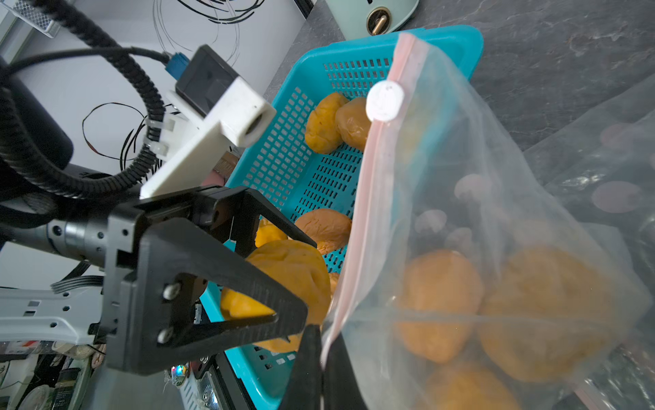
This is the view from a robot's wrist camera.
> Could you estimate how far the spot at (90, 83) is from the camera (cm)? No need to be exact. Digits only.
47
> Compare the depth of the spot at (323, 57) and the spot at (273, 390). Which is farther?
spot at (323, 57)
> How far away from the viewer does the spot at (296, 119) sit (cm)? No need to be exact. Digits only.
38
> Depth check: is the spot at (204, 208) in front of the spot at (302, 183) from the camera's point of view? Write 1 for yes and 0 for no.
1
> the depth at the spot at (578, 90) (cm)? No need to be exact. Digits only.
22
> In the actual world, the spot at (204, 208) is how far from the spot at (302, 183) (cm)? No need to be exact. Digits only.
26
